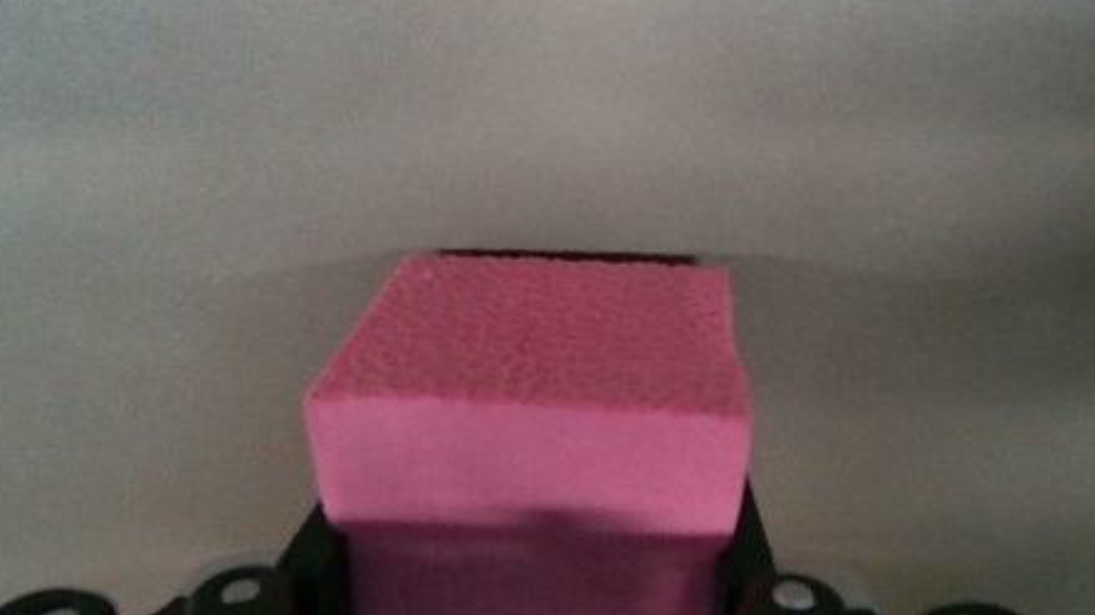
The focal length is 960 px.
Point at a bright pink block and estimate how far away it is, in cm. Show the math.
Location: (532, 421)
Edge pixels: (327, 508), (737, 508)
Apparent size = 737 - 327 = 410 px
Actual size: about 5.5 cm
Depth = focal length * actual size / apparent size = 960 * 5.5 / 410 = 12.9 cm
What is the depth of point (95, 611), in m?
0.108
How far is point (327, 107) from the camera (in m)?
0.178
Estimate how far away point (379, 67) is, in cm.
17.6
